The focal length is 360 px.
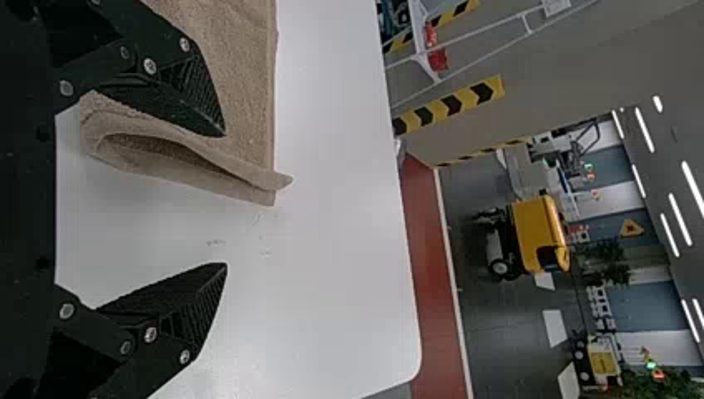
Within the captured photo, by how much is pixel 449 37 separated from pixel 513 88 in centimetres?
57.8

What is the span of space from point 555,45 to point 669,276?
12812mm

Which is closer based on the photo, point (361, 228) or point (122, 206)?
point (122, 206)

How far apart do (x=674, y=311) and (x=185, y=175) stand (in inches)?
576.33

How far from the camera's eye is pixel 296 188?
0.367 meters

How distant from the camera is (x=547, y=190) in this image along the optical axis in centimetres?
679.9

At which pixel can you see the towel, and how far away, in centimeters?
[191,162], 26.6 centimeters

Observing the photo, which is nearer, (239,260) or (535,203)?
(239,260)

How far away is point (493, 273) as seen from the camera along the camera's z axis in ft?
13.109

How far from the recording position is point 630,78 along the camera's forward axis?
6.729ft

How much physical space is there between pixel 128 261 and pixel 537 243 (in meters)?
3.898

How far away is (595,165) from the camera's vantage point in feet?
37.474

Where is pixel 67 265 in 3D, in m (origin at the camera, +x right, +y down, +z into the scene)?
(-0.160, 0.037, 0.196)

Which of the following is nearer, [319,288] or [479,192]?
[319,288]

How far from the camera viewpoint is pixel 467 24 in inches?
89.28

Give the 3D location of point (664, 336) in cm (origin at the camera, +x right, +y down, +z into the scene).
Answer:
(918.2, 413.7, 1068.0)

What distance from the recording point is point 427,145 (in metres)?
2.655

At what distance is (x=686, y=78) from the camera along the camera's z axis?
2087 millimetres
